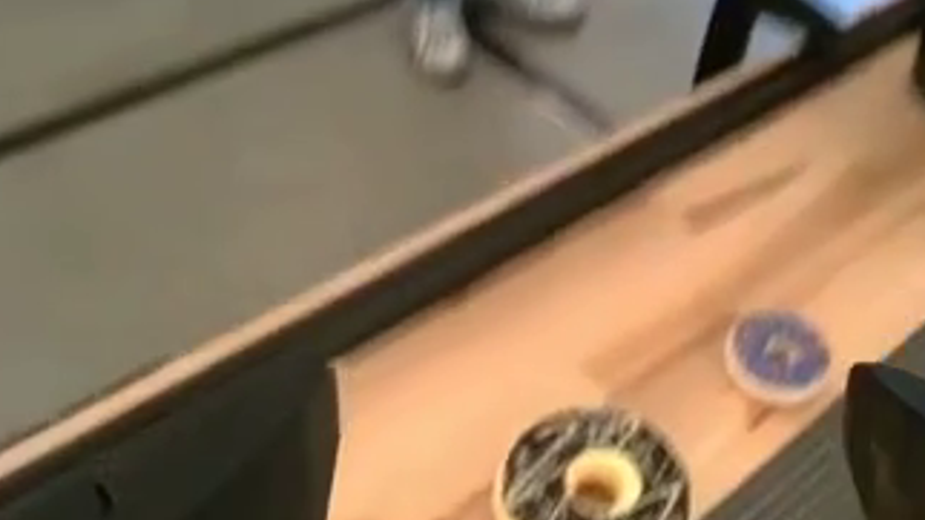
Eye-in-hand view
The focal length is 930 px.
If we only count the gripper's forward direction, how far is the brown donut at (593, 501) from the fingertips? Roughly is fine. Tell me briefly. About 23 cm.
